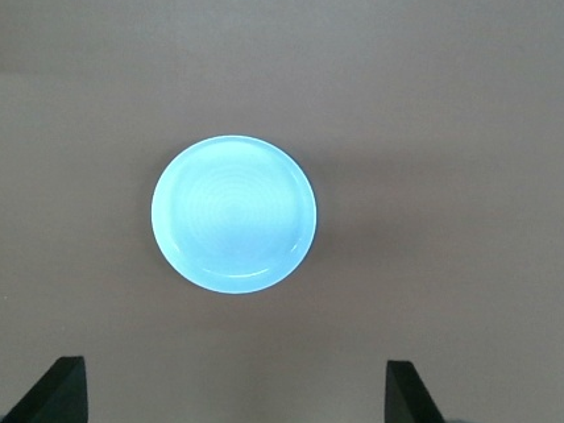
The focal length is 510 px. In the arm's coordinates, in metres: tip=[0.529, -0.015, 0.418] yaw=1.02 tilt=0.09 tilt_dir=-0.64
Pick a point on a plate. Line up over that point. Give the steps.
Plate: at (232, 215)
Spot straight below the gripper: (264, 163)
Error right in the picture ~ -0.039 m
Error up in the picture ~ -0.061 m
Picture right, in the arm's axes = (cos(yaw), sin(yaw)) = (cos(1.02), sin(1.02)) = (0.523, 0.852)
Picture up, in the arm's axes = (-sin(yaw), cos(yaw)) = (-0.852, 0.523)
Move = error right * picture right + error up * picture up = -0.039 * (0.523, 0.852) + (-0.061) * (-0.852, 0.523) = (0.032, -0.065) m
New position = tip + move = (0.529, -0.015) + (0.032, -0.065) = (0.561, -0.080) m
Length of the move = sqrt(0.032**2 + (-0.065)**2) = 0.072 m
Lined up before moving (within 0.02 m)? 0.072 >= 0.02, so no
